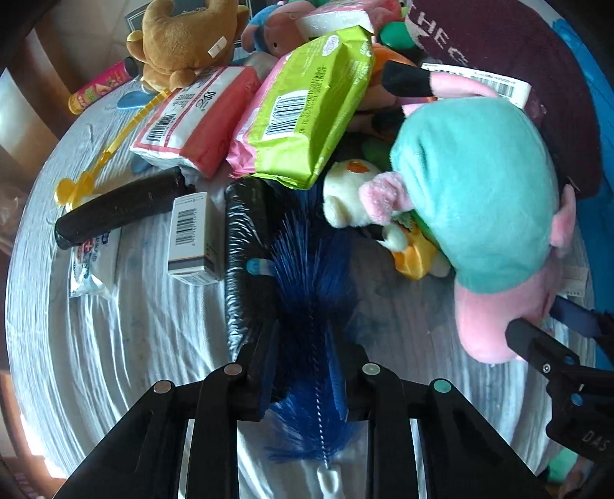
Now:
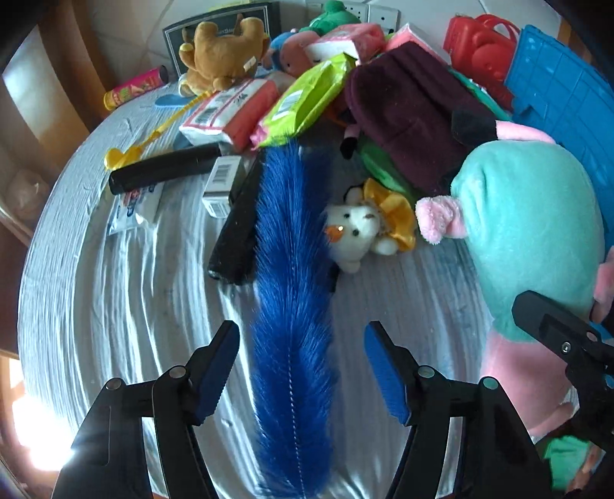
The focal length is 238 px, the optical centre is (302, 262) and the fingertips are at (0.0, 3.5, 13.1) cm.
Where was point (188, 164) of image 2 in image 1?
[140, 205]
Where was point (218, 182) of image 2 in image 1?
[183, 242]
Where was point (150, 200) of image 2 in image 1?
[105, 256]
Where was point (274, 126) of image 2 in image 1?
[267, 150]
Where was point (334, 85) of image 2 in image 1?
[358, 83]
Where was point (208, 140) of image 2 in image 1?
[168, 163]
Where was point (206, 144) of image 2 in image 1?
[165, 169]
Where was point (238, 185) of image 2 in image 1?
[213, 240]
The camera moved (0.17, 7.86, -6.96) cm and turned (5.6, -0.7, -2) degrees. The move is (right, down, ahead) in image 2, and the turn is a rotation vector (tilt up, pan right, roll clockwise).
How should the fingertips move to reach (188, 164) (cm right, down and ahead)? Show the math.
Same point in image 1: (140, 205)
Lens distortion: too large to triangulate
Estimated depth ≈ 23.8 cm
Right of the camera ≈ -13.4 cm
Down from the camera ≈ -11.4 cm
Offset = (right, down, depth) − fingertips = (-13.4, -11.4, 23.8) − (0.0, 3.5, 13.1) = (-13.4, -14.9, 10.7) cm
If I closed now, would that point be between the fingertips? no
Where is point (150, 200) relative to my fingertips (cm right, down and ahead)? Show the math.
Same point in image 1: (105, 256)
Lens distortion: too large to triangulate
Estimated depth ≈ 23.7 cm
Right of the camera ≈ -18.4 cm
Down from the camera ≈ -7.4 cm
Offset = (right, down, depth) − fingertips = (-18.4, -7.4, 23.7) − (0.0, 3.5, 13.1) = (-18.4, -10.9, 10.6) cm
If I closed now, would that point be between the fingertips? no
